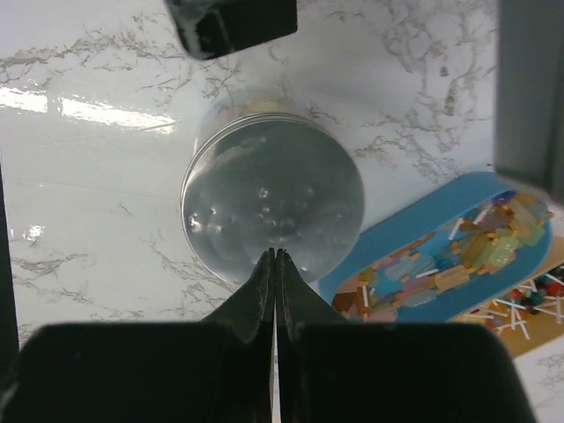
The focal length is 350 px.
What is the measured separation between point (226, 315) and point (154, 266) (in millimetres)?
217

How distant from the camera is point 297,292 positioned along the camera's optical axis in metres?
0.097

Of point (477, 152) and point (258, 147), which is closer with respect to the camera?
point (258, 147)

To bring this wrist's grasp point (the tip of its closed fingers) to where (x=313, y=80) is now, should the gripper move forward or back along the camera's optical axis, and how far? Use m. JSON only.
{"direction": "forward", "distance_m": 0.084}

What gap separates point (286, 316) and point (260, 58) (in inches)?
7.44

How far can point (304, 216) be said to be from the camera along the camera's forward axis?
152mm

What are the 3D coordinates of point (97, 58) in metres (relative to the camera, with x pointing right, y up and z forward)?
(-0.111, 0.093, 0.207)

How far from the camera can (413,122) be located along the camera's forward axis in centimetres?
25.9

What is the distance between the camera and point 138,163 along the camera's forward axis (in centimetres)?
23.9

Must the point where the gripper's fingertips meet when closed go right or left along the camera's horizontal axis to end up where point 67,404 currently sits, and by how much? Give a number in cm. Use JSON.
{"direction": "left", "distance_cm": 1.7}

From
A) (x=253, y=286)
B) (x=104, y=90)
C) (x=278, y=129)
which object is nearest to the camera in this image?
(x=253, y=286)

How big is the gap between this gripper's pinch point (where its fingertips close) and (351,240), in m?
0.038

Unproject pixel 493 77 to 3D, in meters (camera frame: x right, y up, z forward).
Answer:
(0.158, 0.100, 0.253)

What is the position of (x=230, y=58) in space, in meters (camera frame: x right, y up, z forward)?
(-0.032, 0.098, 0.219)

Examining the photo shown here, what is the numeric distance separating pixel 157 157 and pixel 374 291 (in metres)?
0.219

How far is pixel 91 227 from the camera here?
254 millimetres

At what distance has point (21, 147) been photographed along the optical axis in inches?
8.75

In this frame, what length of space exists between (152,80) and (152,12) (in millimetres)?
38

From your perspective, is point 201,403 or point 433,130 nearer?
point 201,403

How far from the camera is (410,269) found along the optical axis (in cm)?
31.1

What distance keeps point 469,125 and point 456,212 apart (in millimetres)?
72

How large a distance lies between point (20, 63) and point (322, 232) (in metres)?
0.203

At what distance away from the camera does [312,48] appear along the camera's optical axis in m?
0.224

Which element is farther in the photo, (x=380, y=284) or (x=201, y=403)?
(x=380, y=284)

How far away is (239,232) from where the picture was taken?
0.500ft

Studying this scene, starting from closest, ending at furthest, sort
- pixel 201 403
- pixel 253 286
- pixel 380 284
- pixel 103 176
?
pixel 201 403, pixel 253 286, pixel 103 176, pixel 380 284

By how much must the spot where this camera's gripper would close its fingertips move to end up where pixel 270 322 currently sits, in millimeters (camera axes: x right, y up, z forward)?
(0, -4, -72)
